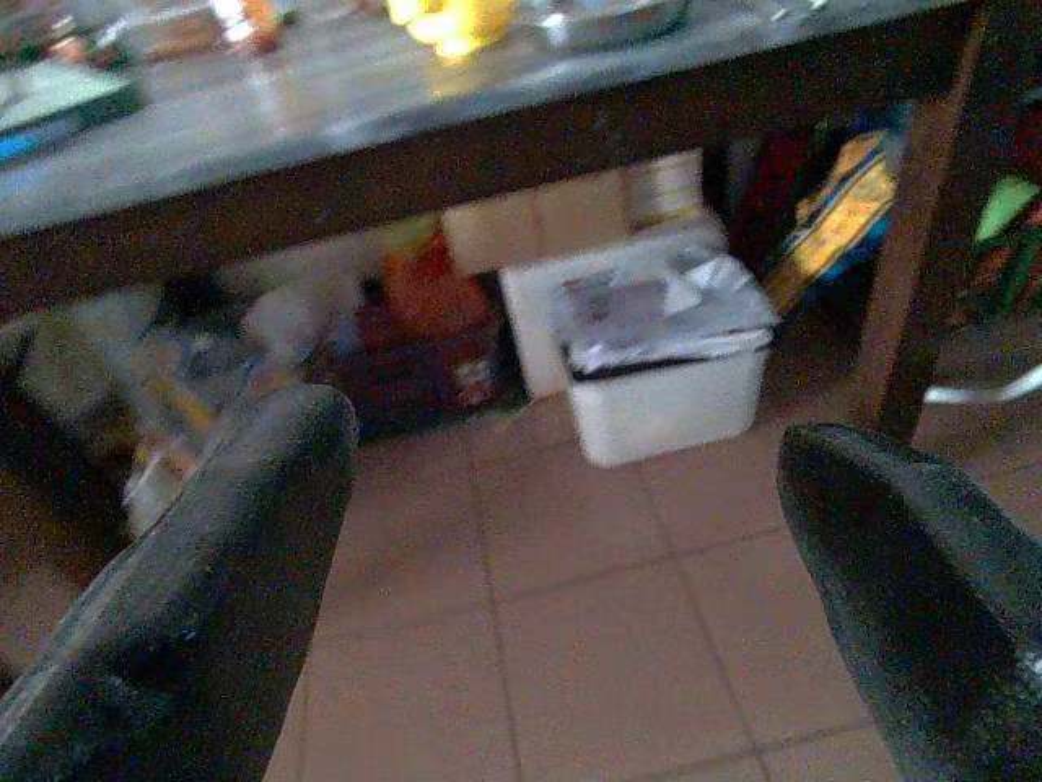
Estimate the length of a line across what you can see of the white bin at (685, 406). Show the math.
Actual span ≈ 29.3 cm
Edges: (577, 424), (757, 395)
Apparent span = sqrt((757 - 577)^2 + (424 - 395)^2) = 182 px
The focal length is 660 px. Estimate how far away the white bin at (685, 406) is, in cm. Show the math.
Distance = focal length * actual span / apparent span = 660 * 29.3 / 182 = 106.3 cm
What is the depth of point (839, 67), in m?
0.547
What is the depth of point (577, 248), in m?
1.118
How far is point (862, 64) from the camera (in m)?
0.549
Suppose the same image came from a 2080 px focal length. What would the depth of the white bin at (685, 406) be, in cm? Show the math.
Distance = focal length * actual span / apparent span = 2080 * 29.3 / 182 = 334.9 cm
